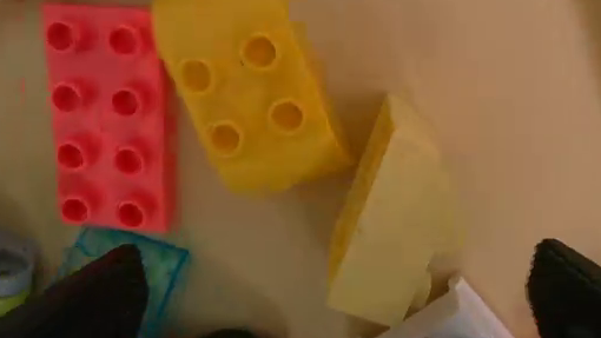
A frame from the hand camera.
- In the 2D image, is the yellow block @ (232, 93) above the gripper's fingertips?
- Yes.
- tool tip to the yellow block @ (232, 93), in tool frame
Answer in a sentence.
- Go 1.0 inches left, 1.0 inches up and 1.3 inches forward.
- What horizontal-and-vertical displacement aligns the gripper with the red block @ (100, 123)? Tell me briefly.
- Just 2.5 inches left and 0.5 inches up.
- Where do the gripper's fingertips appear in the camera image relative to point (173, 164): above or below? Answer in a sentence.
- In the camera image, the gripper's fingertips are below point (173, 164).
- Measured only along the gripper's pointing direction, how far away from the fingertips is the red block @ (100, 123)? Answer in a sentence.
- That'd be 1.5 inches.
